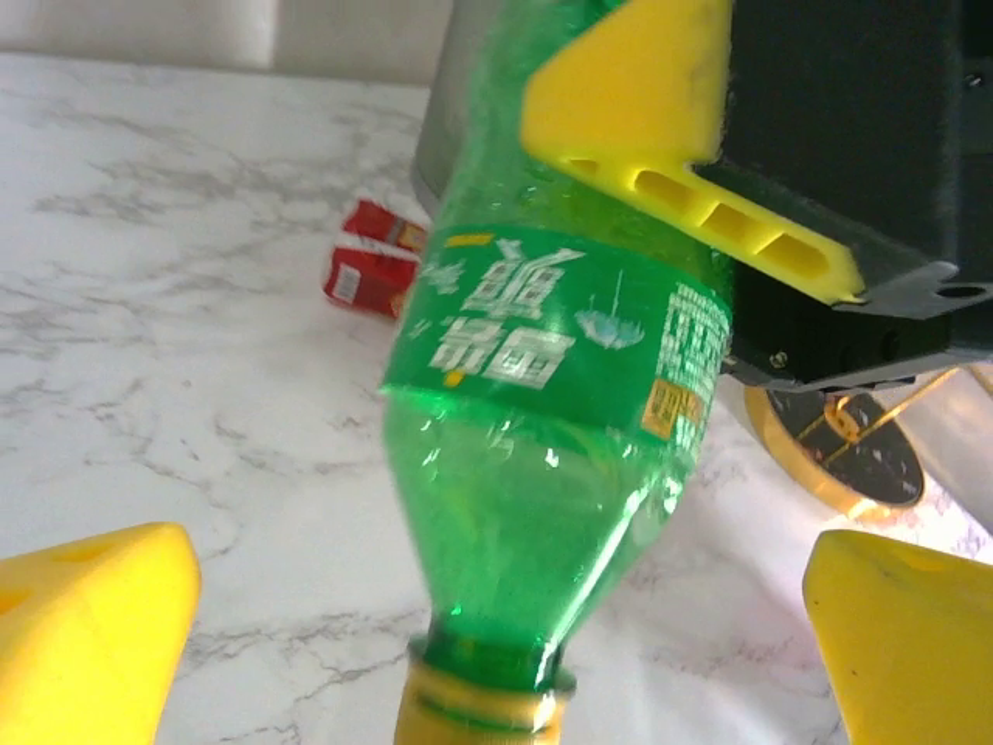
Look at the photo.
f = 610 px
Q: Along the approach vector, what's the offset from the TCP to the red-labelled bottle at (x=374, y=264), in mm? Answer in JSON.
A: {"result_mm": 265}
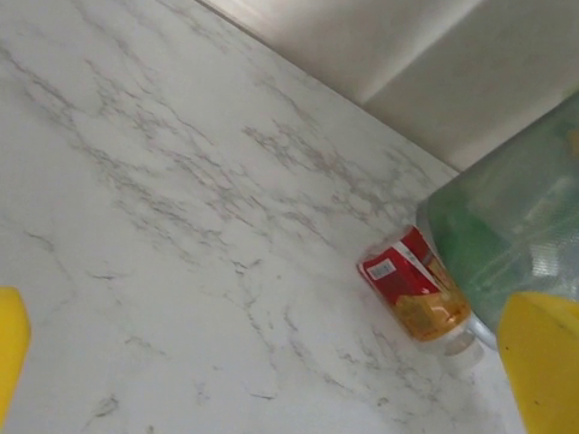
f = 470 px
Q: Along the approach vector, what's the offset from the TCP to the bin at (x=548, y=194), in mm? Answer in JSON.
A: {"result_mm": 311}
